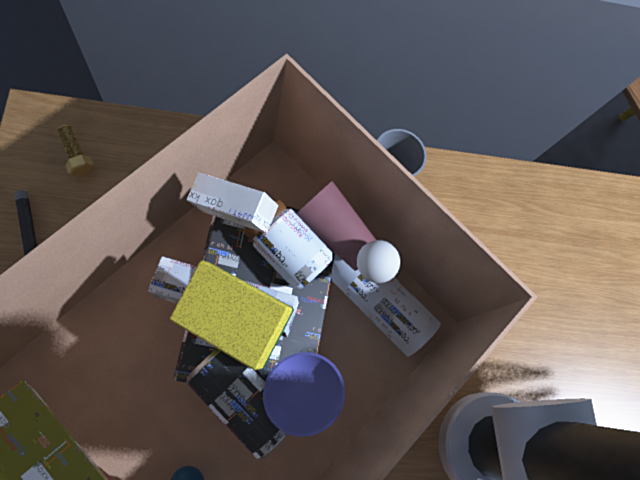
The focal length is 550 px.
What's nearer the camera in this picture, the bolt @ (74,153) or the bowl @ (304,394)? The bowl.
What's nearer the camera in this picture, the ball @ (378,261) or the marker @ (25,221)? The ball.
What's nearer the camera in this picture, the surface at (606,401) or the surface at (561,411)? The surface at (561,411).
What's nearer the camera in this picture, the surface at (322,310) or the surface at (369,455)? The surface at (369,455).
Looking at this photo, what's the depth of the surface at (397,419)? 649 millimetres.
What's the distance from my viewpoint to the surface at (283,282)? 704 millimetres.
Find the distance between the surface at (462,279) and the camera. 708 millimetres.
